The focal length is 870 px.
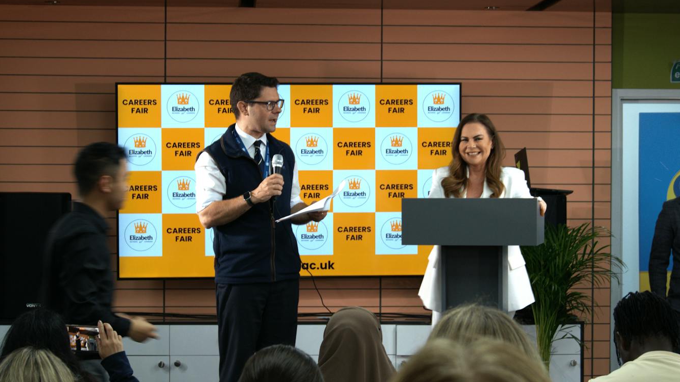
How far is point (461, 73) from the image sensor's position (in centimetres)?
603

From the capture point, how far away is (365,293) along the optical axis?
592 cm

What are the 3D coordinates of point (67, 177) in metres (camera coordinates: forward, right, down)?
(5.88, -1.83, -0.09)

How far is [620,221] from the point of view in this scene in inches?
240

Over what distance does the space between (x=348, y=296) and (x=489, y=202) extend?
313 cm

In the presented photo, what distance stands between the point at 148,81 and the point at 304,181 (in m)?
1.26

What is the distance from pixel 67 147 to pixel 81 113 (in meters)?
0.25

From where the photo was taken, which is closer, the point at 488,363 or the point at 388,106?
the point at 488,363

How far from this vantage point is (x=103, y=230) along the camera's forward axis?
2836mm

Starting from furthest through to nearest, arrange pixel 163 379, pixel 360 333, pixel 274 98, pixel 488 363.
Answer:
pixel 163 379 > pixel 274 98 > pixel 360 333 > pixel 488 363

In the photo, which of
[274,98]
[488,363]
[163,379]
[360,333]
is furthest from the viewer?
[163,379]

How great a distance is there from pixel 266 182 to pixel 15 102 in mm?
2966

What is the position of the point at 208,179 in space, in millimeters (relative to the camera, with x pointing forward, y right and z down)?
(3815, -574, -49)

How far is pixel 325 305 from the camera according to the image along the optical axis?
232 inches

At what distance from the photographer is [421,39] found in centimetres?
603

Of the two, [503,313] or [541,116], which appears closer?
[503,313]

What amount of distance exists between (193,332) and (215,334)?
0.14m

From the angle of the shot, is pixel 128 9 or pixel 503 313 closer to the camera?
pixel 503 313

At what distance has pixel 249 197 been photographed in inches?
146

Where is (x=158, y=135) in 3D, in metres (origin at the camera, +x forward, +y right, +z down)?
(5.68, -1.18, -0.36)

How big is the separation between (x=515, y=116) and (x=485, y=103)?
235 millimetres

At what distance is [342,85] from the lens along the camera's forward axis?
578 centimetres

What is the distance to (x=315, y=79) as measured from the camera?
19.5 feet
